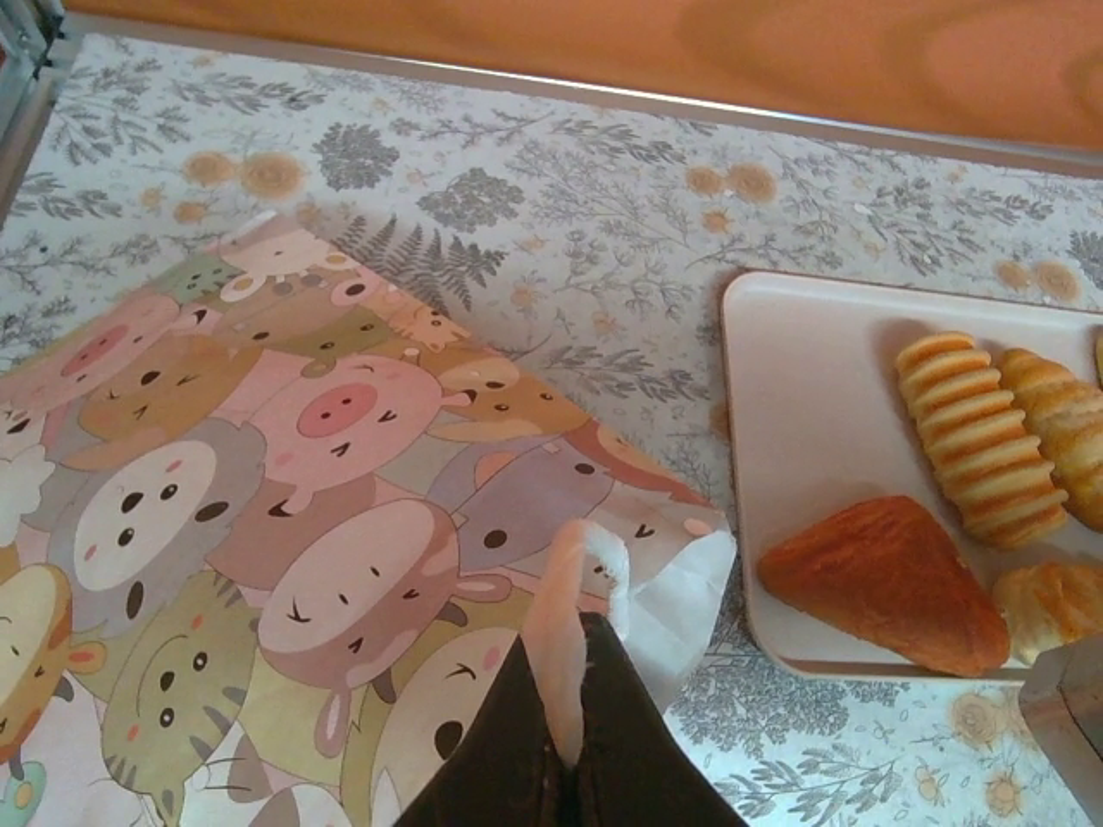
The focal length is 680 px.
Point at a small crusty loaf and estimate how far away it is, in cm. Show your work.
Position in the image: (874, 569)
Opposite edges: (804, 531), (1004, 624)
Size in pixels = sqrt((1004 - 804)^2 + (624 - 531)^2) = 221 px
True size: about 12.1 cm
Distance = focal length * true size / size in pixels = 680 * 12.1 / 221 = 37.2 cm
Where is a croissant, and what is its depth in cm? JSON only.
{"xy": [1062, 405], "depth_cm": 43.5}
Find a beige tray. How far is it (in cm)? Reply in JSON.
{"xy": [824, 440], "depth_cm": 44.0}
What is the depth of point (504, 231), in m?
0.47
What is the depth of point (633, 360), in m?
0.44
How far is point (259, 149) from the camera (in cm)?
46.5
